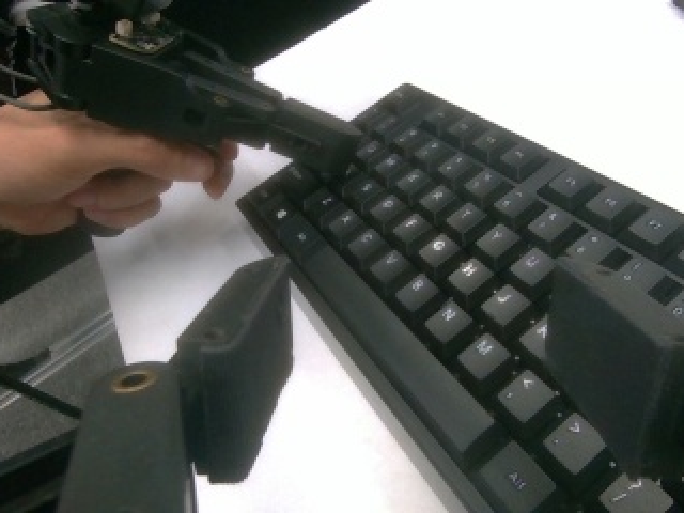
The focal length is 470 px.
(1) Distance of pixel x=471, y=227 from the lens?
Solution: 0.189 m
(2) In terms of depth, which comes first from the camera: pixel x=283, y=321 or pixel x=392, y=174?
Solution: pixel x=283, y=321
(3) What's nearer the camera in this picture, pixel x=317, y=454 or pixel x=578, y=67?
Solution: pixel x=317, y=454
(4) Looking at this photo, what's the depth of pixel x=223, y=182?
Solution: 0.254 m
